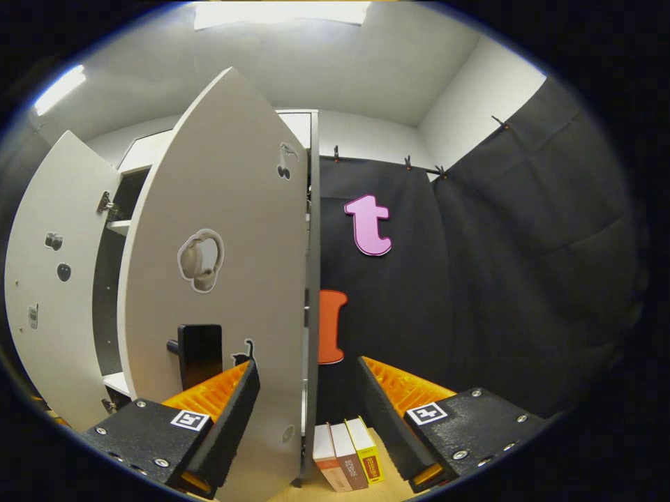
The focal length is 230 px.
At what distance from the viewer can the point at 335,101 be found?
5.780 ft

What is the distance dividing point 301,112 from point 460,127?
67.10 inches

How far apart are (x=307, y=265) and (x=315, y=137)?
1.018 feet

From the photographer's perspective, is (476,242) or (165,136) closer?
(165,136)

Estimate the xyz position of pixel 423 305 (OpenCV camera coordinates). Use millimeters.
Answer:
(358, 238, 807)

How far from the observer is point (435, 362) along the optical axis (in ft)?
2.390

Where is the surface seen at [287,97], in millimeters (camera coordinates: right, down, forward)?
(-388, -1715, 1656)

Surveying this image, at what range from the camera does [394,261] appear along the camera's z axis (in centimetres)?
85.4

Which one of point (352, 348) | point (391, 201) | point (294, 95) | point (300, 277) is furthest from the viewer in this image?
point (294, 95)

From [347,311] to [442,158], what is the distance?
177.3 cm

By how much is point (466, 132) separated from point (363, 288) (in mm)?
1704

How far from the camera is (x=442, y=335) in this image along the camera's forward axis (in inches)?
30.29

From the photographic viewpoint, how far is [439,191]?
1.060m

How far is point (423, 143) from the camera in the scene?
194.2cm

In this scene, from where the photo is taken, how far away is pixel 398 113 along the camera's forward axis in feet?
6.264

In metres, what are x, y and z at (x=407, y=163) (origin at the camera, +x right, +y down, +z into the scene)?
(0.413, -0.541, 1.098)

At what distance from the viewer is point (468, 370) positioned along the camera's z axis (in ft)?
2.104

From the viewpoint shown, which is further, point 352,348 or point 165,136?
point 352,348

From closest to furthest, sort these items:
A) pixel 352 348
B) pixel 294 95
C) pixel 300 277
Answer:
pixel 300 277 < pixel 352 348 < pixel 294 95

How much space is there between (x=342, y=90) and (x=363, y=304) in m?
2.130

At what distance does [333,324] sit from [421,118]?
8.189ft

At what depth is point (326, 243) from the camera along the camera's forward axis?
0.840 m

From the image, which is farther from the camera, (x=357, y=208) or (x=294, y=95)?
(x=294, y=95)
